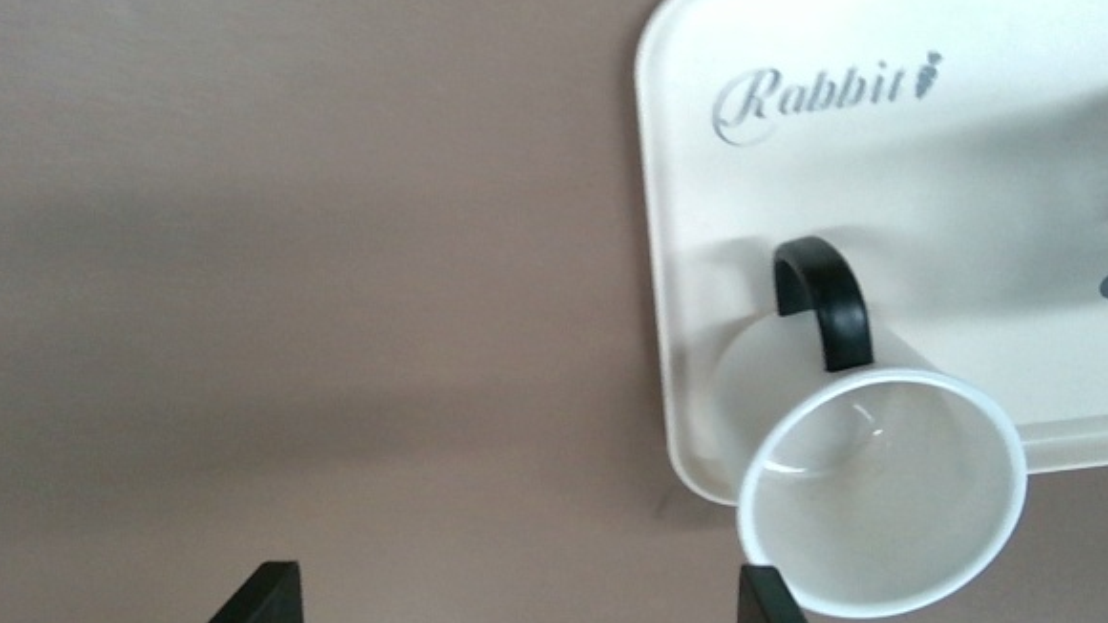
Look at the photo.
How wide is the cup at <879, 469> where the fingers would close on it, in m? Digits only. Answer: 0.119
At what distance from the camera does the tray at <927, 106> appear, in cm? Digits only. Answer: 28.4
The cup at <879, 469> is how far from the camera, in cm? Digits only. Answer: 32.1
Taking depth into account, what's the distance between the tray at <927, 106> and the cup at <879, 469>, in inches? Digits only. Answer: 6.0
